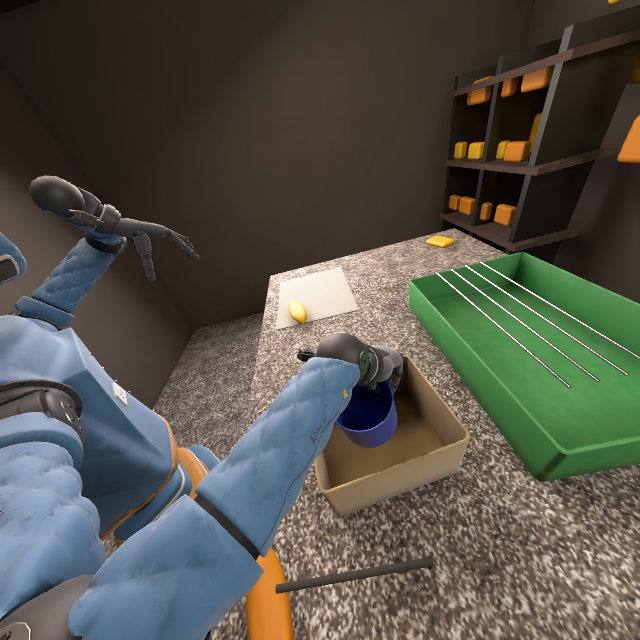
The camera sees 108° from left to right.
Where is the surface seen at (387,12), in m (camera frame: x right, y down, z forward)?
(0.404, -1.840, 1.386)

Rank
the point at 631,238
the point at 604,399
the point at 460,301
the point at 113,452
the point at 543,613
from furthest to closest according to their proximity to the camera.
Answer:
the point at 631,238 > the point at 460,301 > the point at 604,399 > the point at 113,452 > the point at 543,613

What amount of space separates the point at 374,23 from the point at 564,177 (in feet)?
4.70

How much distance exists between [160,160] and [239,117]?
0.66 meters

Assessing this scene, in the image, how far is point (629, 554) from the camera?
1.185 feet

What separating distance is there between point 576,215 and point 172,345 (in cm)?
320.5

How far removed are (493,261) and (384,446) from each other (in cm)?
76.2

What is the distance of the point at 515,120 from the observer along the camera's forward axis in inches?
53.28

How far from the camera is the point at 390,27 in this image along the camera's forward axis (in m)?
1.42

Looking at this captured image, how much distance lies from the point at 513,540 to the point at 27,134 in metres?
2.78

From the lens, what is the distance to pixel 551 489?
0.44m

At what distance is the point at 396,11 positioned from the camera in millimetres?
1388

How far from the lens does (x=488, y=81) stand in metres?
1.28

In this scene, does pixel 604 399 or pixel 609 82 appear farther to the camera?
pixel 609 82

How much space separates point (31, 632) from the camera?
0.11 m

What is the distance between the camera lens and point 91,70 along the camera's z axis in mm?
1408

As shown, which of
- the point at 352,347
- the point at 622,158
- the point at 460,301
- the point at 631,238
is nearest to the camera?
the point at 352,347

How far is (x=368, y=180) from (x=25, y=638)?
2.27 m

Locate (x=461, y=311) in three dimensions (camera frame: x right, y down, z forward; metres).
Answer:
(0.518, -0.031, 0.849)

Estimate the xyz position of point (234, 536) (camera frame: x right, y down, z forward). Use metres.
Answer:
(-0.055, 0.139, 0.149)

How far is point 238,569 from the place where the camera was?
0.14 metres

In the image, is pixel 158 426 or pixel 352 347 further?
pixel 158 426

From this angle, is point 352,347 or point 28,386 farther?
point 28,386
